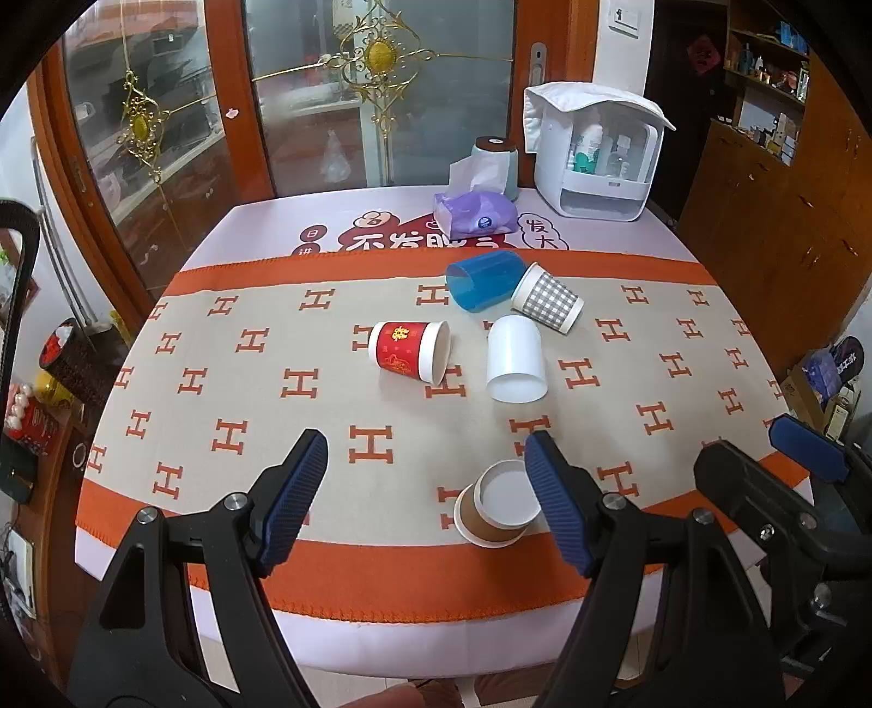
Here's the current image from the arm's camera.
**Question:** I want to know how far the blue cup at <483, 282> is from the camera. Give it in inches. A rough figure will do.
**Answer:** 17 in

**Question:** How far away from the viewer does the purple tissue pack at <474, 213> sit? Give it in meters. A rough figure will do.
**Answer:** 0.57 m

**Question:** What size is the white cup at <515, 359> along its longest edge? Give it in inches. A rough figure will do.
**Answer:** 4 in

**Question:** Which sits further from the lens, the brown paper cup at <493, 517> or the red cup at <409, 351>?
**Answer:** the red cup

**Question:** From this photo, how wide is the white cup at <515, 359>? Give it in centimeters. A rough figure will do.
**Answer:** 6 cm

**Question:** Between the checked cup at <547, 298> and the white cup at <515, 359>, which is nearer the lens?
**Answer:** the white cup

